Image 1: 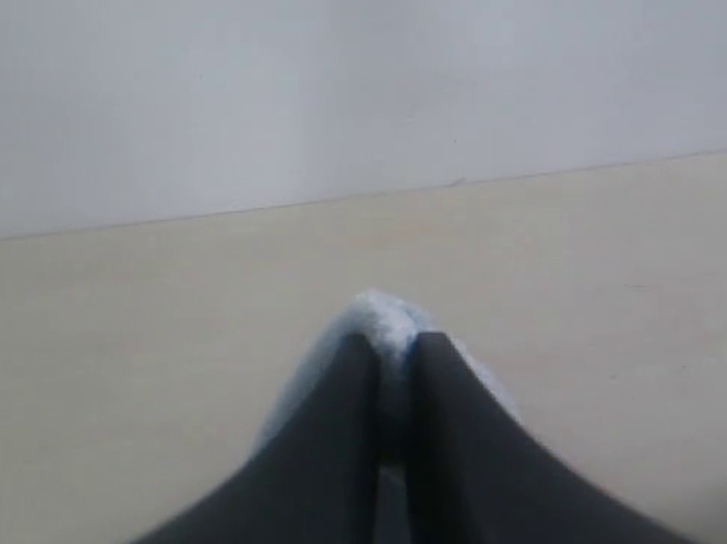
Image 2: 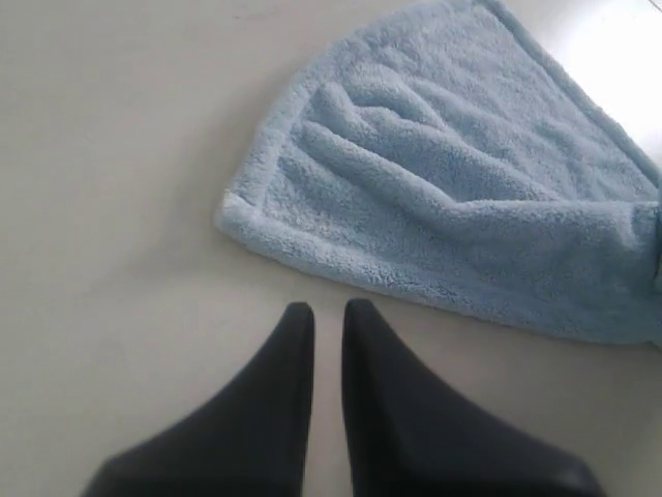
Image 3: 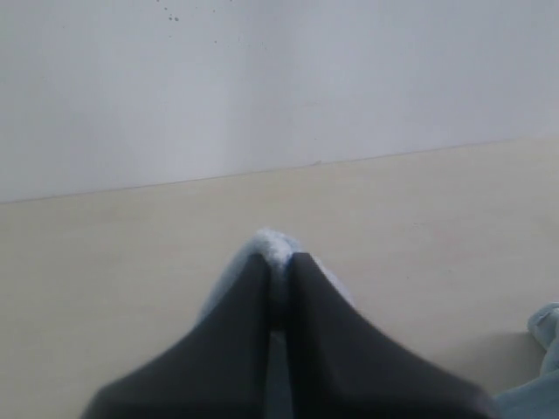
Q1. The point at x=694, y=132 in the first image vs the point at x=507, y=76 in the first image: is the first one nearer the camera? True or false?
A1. false

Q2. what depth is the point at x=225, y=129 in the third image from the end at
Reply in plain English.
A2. From where the picture was taken, the point at x=225, y=129 in the third image from the end is about 80.7 centimeters away.

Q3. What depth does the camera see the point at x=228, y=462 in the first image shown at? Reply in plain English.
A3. Looking through the camera, the point at x=228, y=462 in the first image shown is about 60.1 centimeters away.

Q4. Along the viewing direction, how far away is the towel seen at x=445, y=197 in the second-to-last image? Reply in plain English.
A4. Seen from the camera, the towel seen at x=445, y=197 in the second-to-last image lies at a depth of 29.2 centimeters.

